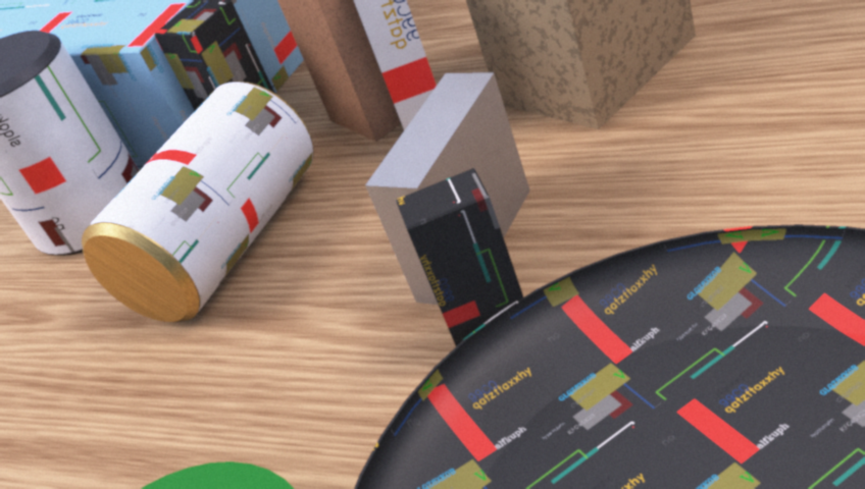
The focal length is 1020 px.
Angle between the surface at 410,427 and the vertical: 45 deg
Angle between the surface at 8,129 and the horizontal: 90 deg
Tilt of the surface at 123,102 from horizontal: 90 deg
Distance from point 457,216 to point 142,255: 168 mm
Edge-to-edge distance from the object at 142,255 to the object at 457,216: 120 mm
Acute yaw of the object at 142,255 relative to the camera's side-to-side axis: 65 deg
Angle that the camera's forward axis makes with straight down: 52 deg
